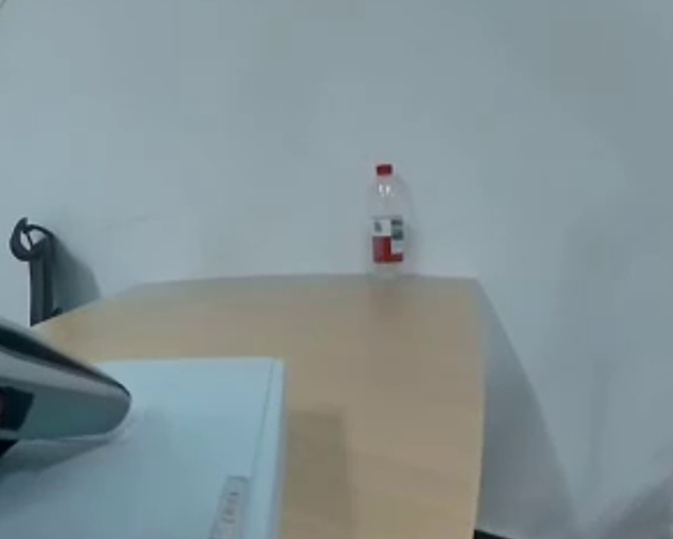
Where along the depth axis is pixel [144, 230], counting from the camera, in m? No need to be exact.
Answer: 1.05
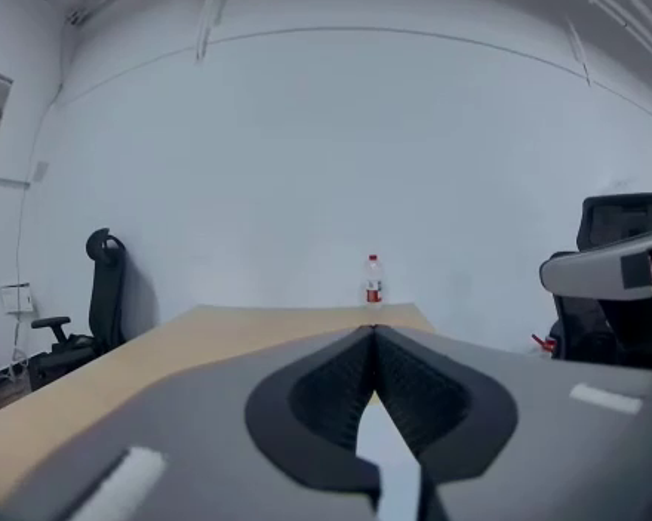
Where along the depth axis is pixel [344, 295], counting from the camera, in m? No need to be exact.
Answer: 0.99
